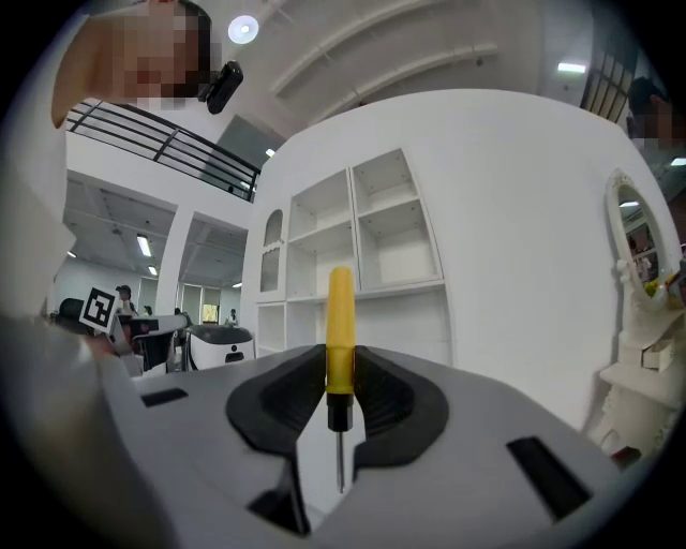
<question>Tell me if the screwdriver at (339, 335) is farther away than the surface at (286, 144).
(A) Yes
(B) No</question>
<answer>(B)</answer>
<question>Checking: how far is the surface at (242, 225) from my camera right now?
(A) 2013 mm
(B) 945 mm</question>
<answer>(A)</answer>
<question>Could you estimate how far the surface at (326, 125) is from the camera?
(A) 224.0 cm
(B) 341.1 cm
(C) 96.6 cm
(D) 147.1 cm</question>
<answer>(D)</answer>
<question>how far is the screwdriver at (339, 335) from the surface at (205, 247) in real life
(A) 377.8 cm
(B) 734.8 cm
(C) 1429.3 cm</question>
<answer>(A)</answer>
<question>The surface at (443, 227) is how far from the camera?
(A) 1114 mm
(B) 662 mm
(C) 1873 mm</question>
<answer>(B)</answer>
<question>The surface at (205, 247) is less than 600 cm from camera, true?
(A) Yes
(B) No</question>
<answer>(A)</answer>
